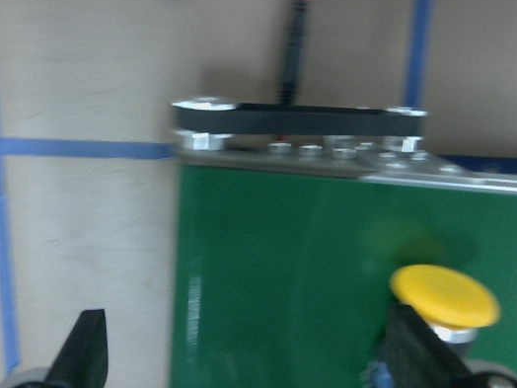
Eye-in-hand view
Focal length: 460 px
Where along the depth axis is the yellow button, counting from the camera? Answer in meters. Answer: 0.203
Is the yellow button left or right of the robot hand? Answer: right
